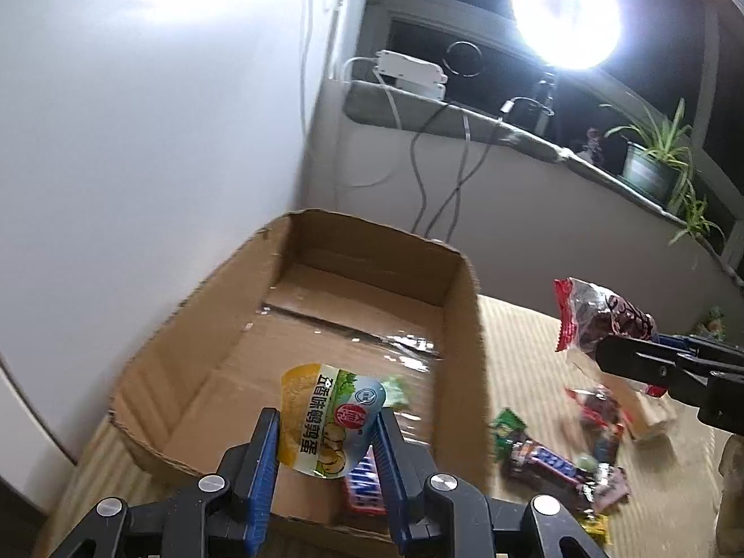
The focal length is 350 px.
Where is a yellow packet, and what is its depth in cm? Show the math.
Location: (329, 407)
Edges: (308, 474), (338, 369)
Size in pixels = √((338 − 308)² + (474 − 369)²) = 109 px
Actual size ≈ 3.6 cm
Depth = focal length × actual size ÷ size in pixels = 350 × 3.6 ÷ 109 = 11.6 cm
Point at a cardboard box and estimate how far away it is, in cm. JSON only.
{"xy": [320, 285], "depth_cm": 31.7}
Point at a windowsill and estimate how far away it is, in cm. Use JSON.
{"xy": [366, 107], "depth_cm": 52.4}
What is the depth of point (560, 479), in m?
0.179
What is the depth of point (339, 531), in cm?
10.7
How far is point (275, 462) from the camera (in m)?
0.096
